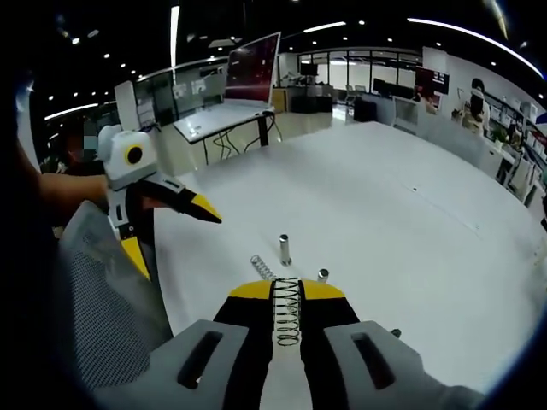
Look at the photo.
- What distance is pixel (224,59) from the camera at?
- 399 centimeters.
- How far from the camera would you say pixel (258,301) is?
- 8 centimeters.
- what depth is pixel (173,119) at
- 423 centimeters.
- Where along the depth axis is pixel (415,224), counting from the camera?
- 29 centimeters.
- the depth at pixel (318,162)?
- 51 centimeters.
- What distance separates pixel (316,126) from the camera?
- 322 centimeters.
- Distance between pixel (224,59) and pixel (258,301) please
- 605 centimeters.
